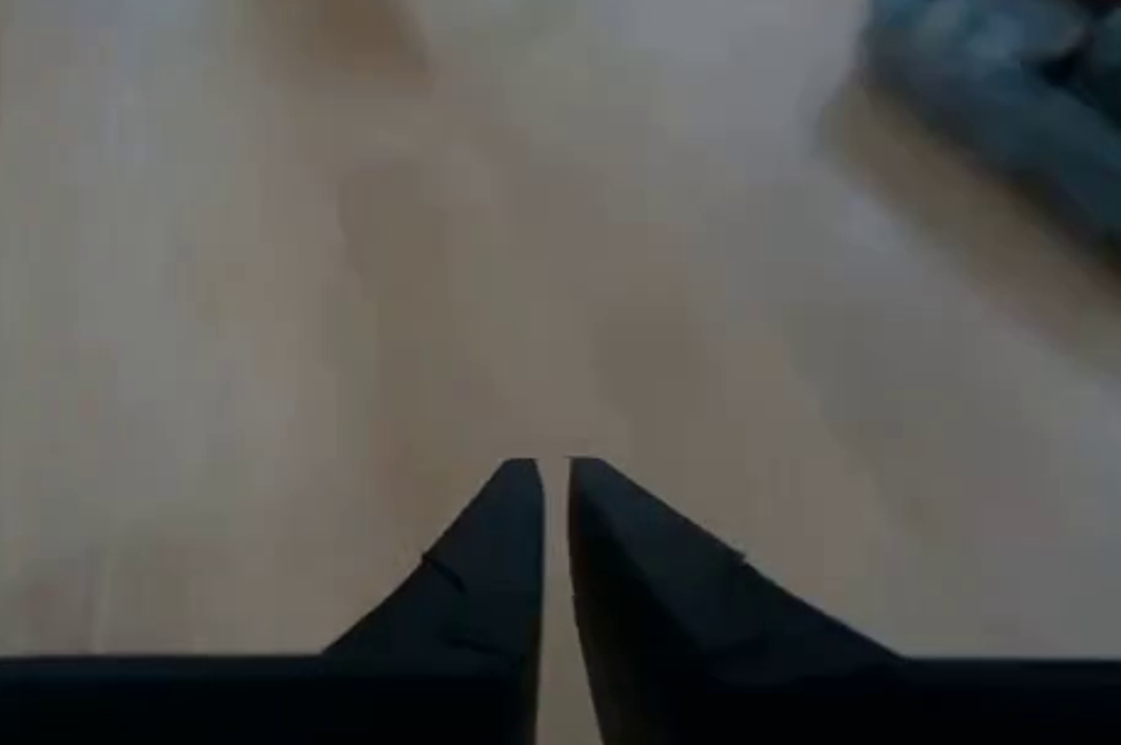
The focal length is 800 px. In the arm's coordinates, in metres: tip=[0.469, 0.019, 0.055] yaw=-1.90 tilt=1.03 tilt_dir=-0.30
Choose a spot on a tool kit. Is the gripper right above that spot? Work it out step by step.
Tool kit: pixel (1063, 33)
Spot straight below the gripper: (549, 621)
Error right in the image ~ 0.146 m
Error up in the image ~ 0.147 m
Image right, in the arm's axes = (cos(yaw), sin(yaw)) = (cos(-1.90), sin(-1.90)) = (-0.323, -0.946)
Image up, in the arm's axes = (-sin(yaw), cos(yaw)) = (0.946, -0.323)
Move = error right * image right + error up * image up = 0.146 * (-0.323, -0.946) + 0.147 * (0.946, -0.323) = (0.092, -0.186) m
Goal = tip + move = (0.469, 0.019) + (0.092, -0.186) = (0.561, -0.167) m
Distance to move = sqrt(0.092**2 + (-0.186)**2) = 0.208 m
Lined up (within 0.02 m)? 0.208 >= 0.02, so no
